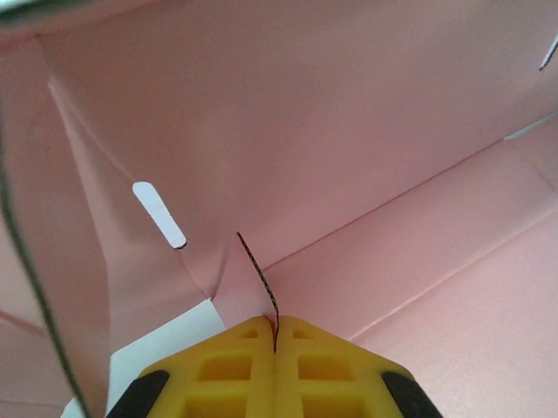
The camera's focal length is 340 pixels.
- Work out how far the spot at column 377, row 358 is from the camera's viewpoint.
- 6.9 cm
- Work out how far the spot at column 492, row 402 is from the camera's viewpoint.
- 12.4 cm
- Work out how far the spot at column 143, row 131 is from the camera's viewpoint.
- 7.7 cm
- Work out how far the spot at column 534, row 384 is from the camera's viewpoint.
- 12.5 cm
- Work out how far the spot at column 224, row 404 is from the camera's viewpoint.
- 5.9 cm
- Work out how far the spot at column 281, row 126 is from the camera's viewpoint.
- 9.4 cm
